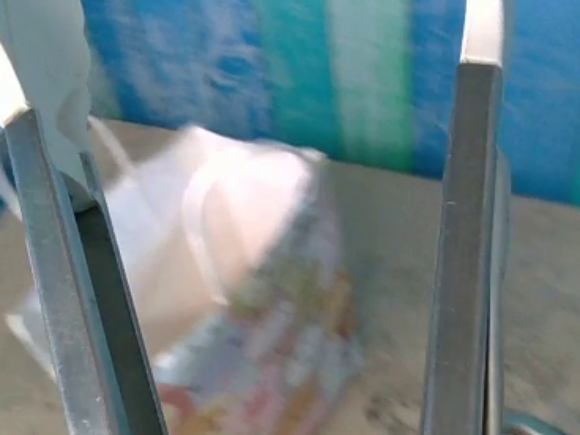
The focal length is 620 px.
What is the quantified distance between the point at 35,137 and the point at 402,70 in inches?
26.04

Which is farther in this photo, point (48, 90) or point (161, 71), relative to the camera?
point (161, 71)

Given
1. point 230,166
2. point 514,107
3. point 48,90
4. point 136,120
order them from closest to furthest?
point 48,90
point 230,166
point 514,107
point 136,120

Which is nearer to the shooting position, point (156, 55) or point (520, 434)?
point (520, 434)

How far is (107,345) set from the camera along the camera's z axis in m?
0.079

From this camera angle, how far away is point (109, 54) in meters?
0.909

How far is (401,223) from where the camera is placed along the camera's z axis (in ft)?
2.392

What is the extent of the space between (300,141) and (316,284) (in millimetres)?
429

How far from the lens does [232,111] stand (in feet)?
2.870

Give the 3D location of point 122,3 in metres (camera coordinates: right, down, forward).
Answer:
(-0.223, -0.283, 0.830)

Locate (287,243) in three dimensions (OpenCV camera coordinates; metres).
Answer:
(-0.002, 0.017, 0.395)

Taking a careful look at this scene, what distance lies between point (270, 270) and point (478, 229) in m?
0.302

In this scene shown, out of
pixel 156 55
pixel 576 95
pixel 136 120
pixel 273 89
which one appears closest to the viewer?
pixel 576 95

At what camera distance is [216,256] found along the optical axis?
53.8 centimetres

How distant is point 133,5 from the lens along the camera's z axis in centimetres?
82.4

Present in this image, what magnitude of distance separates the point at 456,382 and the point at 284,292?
0.333 meters

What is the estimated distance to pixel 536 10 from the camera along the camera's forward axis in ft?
1.956

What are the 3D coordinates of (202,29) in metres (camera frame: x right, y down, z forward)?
(-0.112, -0.239, 0.800)

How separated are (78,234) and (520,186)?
0.723m

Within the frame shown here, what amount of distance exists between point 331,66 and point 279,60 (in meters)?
0.071

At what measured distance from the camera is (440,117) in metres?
0.729

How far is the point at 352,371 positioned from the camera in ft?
1.928

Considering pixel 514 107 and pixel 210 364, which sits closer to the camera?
pixel 210 364
